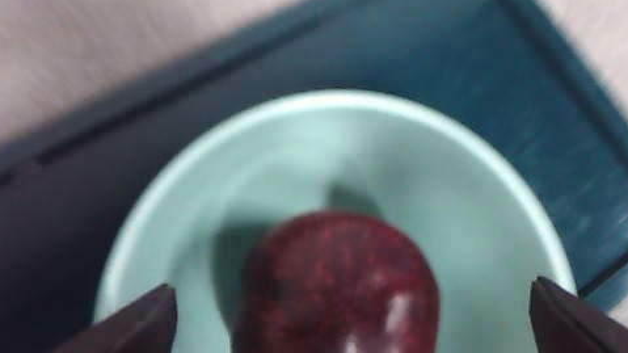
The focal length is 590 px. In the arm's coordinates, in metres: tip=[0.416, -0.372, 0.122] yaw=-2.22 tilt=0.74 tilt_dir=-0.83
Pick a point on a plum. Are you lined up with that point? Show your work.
Plum: at (336, 320)
Spot straight below the gripper: (342, 312)
Gap right in the image ≈ -0.002 m
Gap up in the image ≈ -0.001 m
Image right, in the arm's axes = (cos(yaw), sin(yaw)) = (cos(-2.22), sin(-2.22)) = (-0.605, -0.797)
Image up, in the arm's axes = (-sin(yaw), cos(yaw)) = (0.797, -0.605)
Move = gap right * image right + gap up * image up = -0.002 * (-0.605, -0.797) + (-0.001) * (0.797, -0.605) = (0.000, 0.002) m
Target = tip + move = (0.416, -0.372) + (0.000, 0.002) = (0.416, -0.370) m
Distance to move = sqrt(0.000^2 + 0.002^2) = 0.002 m
Lined up (within 0.02 m)? 0.002 < 0.02, so yes
